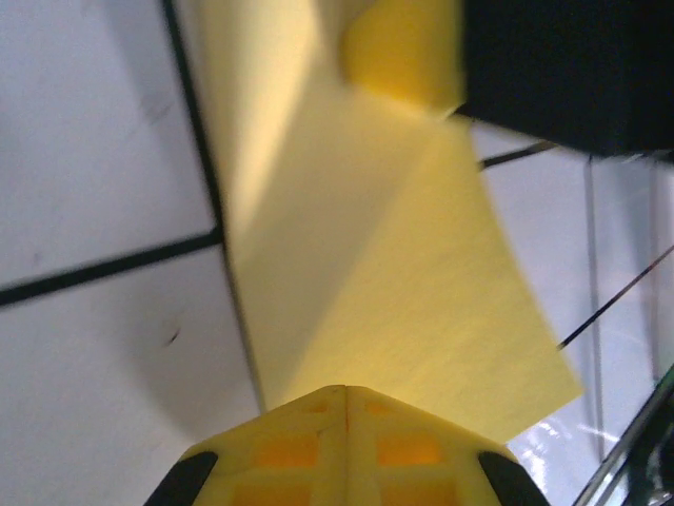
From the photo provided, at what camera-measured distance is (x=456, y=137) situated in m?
0.147

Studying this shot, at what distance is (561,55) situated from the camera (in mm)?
84

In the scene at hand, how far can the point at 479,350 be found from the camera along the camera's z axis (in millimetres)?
155

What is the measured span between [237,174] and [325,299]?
0.043 m

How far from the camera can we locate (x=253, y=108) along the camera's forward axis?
0.101 metres

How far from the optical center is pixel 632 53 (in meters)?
0.083

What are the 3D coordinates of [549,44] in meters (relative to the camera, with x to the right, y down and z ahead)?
(0.043, -0.043, 0.083)

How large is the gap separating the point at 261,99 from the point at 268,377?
71 millimetres

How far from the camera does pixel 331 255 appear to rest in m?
0.119

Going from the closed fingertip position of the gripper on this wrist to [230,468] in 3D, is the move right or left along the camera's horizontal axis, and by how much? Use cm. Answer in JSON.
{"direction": "left", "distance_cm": 1.7}

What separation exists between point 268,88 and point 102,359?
0.072 metres

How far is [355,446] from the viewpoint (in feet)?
0.217

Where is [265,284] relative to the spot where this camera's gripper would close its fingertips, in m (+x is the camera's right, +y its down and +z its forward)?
(-0.019, -0.027, 0.013)

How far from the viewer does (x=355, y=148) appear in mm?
121

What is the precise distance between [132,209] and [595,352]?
0.839 feet

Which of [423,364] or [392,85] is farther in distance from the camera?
[423,364]

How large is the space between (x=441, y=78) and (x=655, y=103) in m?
0.045

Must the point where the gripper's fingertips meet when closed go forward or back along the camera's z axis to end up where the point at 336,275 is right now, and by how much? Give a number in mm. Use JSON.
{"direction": "forward", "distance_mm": 27}

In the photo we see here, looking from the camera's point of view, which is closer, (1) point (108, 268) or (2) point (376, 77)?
(1) point (108, 268)

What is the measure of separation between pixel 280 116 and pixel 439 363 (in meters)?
0.098

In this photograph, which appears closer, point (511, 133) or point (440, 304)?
point (511, 133)

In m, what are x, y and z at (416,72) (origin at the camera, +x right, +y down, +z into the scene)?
(0.019, -0.042, 0.095)

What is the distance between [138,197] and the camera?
8.7 centimetres

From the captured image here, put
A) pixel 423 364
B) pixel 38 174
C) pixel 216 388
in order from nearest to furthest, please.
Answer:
pixel 38 174, pixel 216 388, pixel 423 364

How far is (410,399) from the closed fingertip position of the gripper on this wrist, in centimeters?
5.4

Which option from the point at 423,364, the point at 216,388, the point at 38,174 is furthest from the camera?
the point at 423,364

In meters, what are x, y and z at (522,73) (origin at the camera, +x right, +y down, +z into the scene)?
(0.039, -0.038, 0.086)
